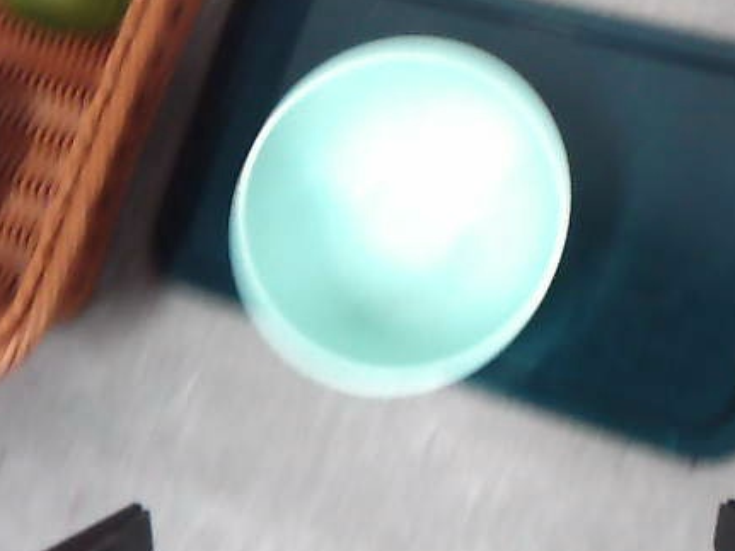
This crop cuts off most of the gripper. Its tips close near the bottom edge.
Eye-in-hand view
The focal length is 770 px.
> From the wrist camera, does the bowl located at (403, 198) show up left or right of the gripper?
Left, judging by the image.
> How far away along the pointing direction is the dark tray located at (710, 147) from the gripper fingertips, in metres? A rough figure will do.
It's 0.21 m.
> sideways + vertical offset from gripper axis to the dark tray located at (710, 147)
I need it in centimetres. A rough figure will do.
You'd move 11 cm to the right and 3 cm up.
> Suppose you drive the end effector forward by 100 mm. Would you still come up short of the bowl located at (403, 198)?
Yes
